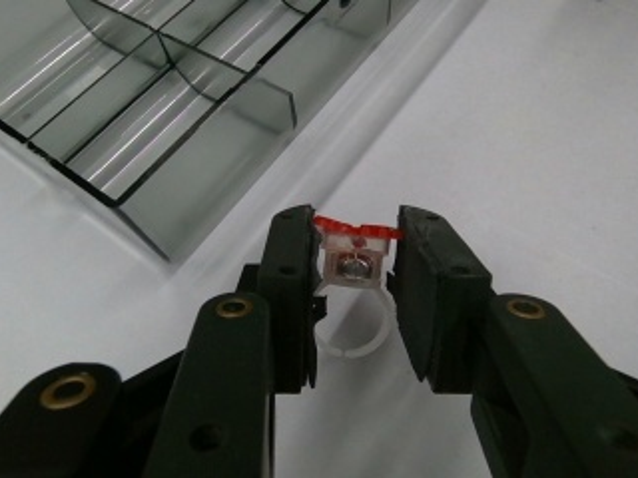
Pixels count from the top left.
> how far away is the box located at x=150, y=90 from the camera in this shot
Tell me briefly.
0.174 metres, roughly.
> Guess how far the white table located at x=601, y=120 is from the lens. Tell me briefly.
0.152 metres or so.
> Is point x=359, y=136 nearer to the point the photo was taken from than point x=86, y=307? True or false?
False
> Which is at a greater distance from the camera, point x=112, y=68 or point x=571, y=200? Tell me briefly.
I think point x=112, y=68.
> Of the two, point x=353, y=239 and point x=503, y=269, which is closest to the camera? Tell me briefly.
Point x=353, y=239 sits closer.
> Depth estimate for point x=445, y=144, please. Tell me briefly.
Estimated at 0.153 metres.
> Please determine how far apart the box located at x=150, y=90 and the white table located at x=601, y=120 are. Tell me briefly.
Somewhere around 0.171 metres.
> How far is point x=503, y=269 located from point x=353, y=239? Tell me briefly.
approx 0.062 metres
